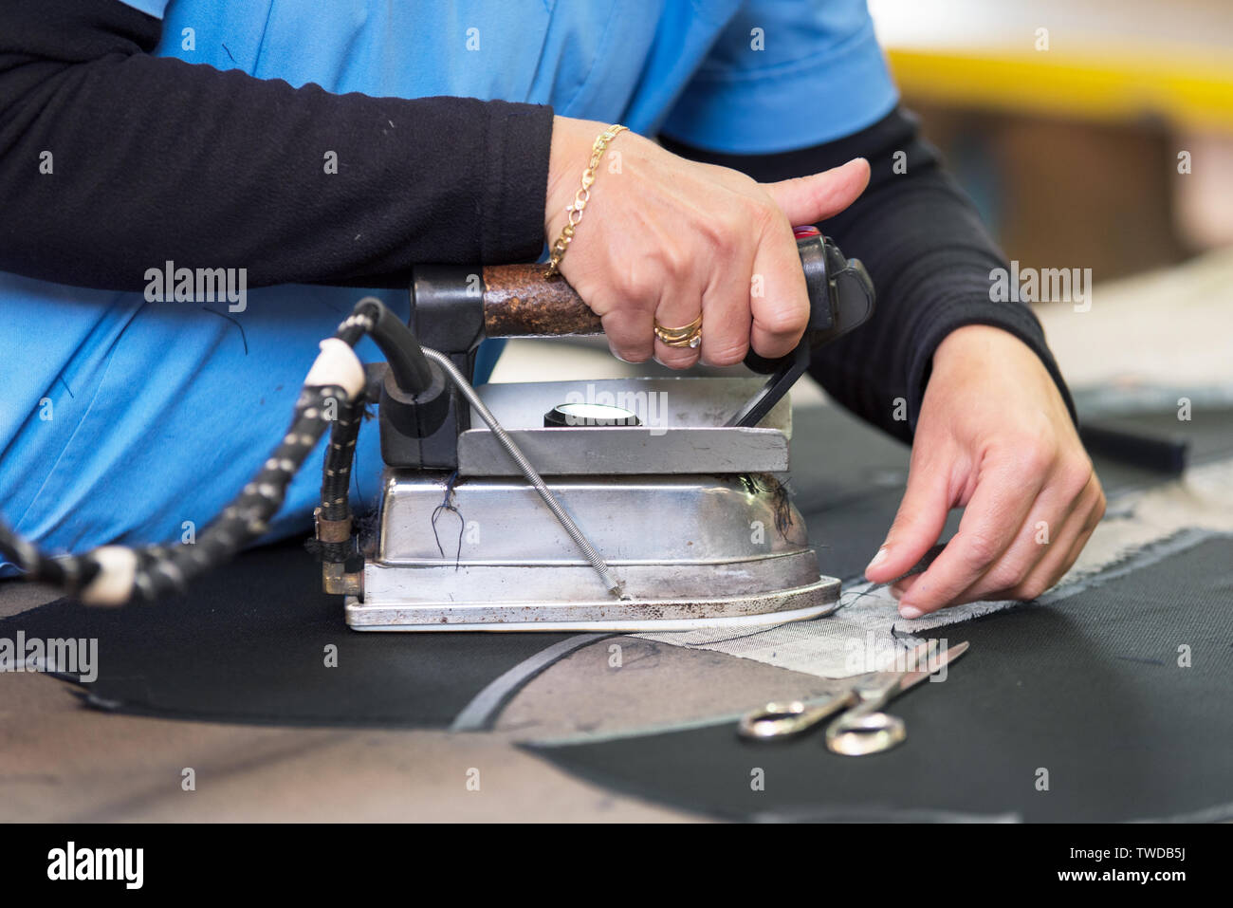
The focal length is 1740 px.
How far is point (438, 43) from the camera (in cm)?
77.0
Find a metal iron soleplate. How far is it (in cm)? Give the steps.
Position in the image: (598, 613)
Opposite edges: (346, 620), (835, 606)
Span in the image = √((835 - 346)² + (620 - 606)²) = 489 px
Actual span ≈ 19.5 cm
Distance = focal length · actual span / span in the image = 1740 · 19.5 / 489 = 69.4 cm
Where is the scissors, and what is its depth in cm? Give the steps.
Position in the image: (854, 707)
Opposite edges: (743, 736), (966, 650)
Span in the image = √((966 - 743)² + (736 - 650)²) = 239 px
Actual span ≈ 8.2 cm
Distance = focal length · actual span / span in the image = 1740 · 8.2 / 239 = 59.7 cm
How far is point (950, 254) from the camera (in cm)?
86.4
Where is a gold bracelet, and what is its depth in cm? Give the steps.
Position in the image: (579, 200)
Opposite edges: (547, 276), (613, 123)
Span in the image = √((613 - 547)² + (276 - 123)²) = 167 px
Actual span ≈ 6.6 cm
Distance = focal length · actual span / span in the image = 1740 · 6.6 / 167 = 68.8 cm
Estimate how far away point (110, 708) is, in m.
0.61
